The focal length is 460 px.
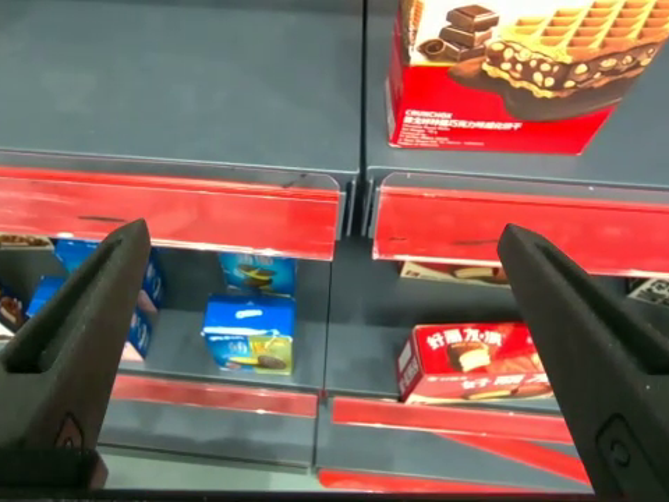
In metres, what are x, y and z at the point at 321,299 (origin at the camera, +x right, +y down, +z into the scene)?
(-0.020, 0.065, 0.620)

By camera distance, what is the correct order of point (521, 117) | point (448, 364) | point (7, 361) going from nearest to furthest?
point (7, 361) < point (521, 117) < point (448, 364)

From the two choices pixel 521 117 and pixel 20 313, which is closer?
pixel 521 117

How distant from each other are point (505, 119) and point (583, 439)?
16.2 centimetres

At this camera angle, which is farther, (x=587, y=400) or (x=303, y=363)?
(x=303, y=363)

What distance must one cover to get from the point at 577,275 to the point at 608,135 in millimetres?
180

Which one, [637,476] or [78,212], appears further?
[78,212]

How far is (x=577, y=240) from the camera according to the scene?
242 mm

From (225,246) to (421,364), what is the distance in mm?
309

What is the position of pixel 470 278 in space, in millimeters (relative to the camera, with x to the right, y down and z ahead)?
(181, 36, 631)

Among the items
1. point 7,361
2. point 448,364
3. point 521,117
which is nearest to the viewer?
point 7,361

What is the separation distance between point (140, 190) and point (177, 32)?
123 millimetres

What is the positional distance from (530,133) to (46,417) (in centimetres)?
22.6

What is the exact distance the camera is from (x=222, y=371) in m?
0.557

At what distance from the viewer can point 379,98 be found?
0.258 meters

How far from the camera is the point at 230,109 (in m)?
0.251

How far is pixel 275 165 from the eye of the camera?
0.760ft

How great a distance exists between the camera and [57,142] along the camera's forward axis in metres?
0.233

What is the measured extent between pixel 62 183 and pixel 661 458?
0.830ft

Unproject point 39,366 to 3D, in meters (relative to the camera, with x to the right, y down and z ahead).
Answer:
(-0.053, 0.021, 0.077)

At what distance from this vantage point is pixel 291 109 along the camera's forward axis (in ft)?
0.829

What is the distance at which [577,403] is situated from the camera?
0.316 ft

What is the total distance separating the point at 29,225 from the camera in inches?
9.44
